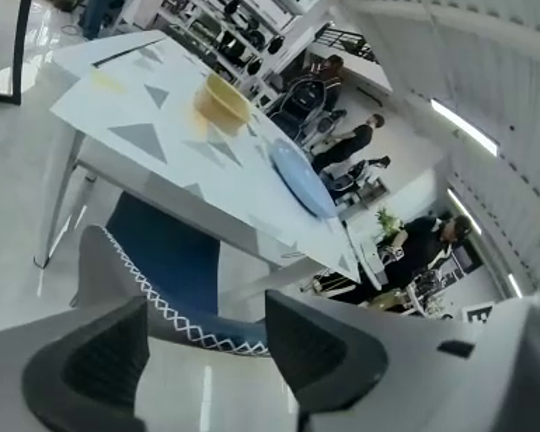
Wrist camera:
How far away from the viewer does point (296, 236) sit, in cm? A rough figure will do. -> ~39cm
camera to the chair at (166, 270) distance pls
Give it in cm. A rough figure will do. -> ~52cm
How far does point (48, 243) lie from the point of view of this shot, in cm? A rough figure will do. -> ~39cm
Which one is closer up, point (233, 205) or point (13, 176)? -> Point (233, 205)
